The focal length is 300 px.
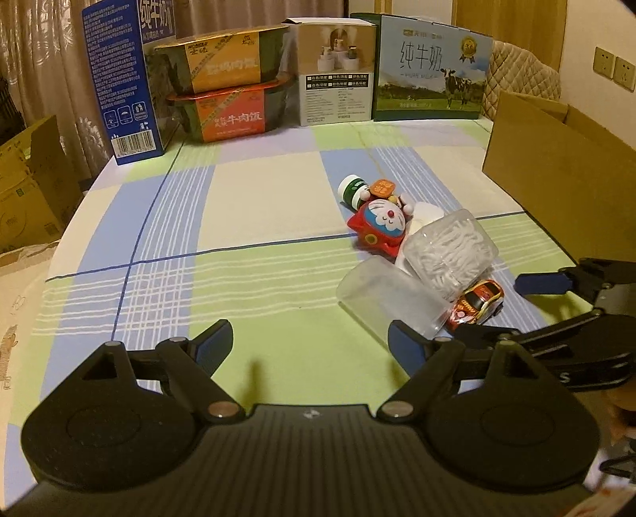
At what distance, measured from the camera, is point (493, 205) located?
307mm

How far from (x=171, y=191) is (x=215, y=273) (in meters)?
0.16

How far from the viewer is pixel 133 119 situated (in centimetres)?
35.0

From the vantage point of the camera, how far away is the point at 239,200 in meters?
0.31

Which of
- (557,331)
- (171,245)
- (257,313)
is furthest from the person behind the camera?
(171,245)

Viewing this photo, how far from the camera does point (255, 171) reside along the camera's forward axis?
0.36 metres

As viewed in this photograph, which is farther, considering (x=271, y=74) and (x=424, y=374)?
(x=271, y=74)

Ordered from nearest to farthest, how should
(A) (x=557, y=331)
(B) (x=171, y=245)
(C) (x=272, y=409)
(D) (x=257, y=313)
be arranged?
(C) (x=272, y=409) → (A) (x=557, y=331) → (D) (x=257, y=313) → (B) (x=171, y=245)

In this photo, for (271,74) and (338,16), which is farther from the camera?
(338,16)

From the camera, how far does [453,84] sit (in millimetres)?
454

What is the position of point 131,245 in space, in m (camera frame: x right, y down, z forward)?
(-0.184, -0.006, 0.266)

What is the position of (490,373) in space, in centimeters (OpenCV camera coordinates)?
(5.1, 3.5, 6.9)

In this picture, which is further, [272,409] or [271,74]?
[271,74]

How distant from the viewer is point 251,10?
0.94 m

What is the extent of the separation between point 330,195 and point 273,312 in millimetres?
154

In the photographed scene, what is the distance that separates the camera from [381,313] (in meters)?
0.20

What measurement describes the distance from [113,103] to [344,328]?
16.93 inches

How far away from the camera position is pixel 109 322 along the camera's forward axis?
0.662ft

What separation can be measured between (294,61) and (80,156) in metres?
1.45

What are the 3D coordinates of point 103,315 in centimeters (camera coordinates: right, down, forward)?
(-17.8, 5.5, 20.6)

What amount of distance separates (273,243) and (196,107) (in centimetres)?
25.2

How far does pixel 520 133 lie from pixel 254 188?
12.95 inches

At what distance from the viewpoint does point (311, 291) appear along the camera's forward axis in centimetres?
22.9
